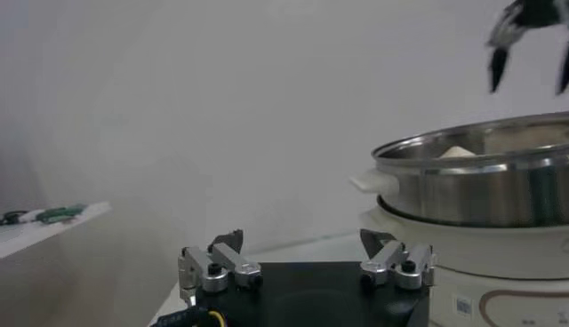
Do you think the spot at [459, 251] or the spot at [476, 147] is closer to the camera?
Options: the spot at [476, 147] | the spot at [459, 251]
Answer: the spot at [459, 251]
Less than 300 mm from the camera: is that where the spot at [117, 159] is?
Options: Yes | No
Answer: No
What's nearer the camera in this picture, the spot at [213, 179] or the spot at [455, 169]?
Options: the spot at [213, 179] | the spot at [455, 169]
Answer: the spot at [455, 169]
